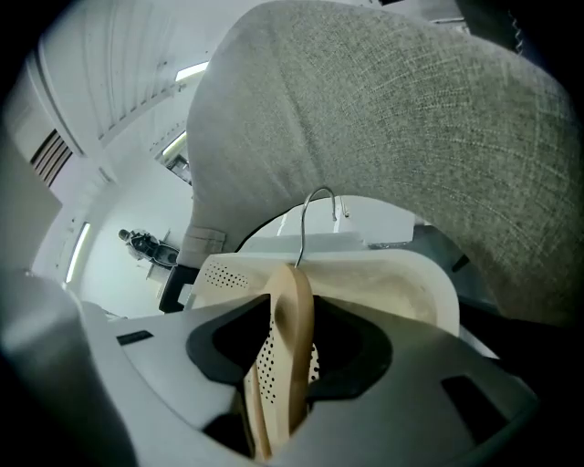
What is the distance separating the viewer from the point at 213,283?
254 mm

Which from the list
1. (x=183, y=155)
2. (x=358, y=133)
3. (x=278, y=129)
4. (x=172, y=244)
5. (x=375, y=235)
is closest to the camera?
(x=358, y=133)

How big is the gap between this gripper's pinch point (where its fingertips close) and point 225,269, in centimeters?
20.3

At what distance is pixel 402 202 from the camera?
0.341 feet

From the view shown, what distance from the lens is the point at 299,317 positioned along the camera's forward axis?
0.267 feet

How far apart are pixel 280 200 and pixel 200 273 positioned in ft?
0.75

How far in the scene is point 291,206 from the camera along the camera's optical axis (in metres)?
0.24

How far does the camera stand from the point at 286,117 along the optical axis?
125 millimetres

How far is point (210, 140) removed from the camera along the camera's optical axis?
18.3 centimetres

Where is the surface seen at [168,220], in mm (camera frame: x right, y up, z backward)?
(-2746, 201, -2478)

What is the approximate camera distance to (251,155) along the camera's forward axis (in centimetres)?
18.7

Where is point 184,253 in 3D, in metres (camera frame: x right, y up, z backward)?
(-0.228, -0.051, -0.251)

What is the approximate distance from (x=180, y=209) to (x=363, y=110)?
376.4 centimetres

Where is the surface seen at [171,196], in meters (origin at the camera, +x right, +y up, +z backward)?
(-2.800, 0.765, -2.570)

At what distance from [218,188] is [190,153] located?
0.09 m

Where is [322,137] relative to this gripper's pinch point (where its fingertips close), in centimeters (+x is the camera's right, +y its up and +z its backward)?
(3.9, 14.6, -1.5)

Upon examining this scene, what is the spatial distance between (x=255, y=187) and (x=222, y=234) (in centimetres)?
13.1

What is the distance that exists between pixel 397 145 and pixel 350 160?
5.2cm

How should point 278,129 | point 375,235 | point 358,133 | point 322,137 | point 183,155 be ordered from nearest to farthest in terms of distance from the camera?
point 358,133 → point 322,137 → point 278,129 → point 375,235 → point 183,155

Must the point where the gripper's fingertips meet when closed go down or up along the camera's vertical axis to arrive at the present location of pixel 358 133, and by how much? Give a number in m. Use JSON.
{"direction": "up", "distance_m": 0.130}

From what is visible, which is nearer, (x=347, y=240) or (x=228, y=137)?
(x=228, y=137)

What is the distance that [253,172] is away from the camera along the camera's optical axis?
20.7 cm

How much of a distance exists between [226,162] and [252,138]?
0.07 meters

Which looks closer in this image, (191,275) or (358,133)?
(358,133)

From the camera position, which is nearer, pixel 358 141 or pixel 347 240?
pixel 358 141

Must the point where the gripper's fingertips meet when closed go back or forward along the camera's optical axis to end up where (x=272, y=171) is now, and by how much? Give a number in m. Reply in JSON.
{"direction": "forward", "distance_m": 0.091}

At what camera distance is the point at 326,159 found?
0.14 m
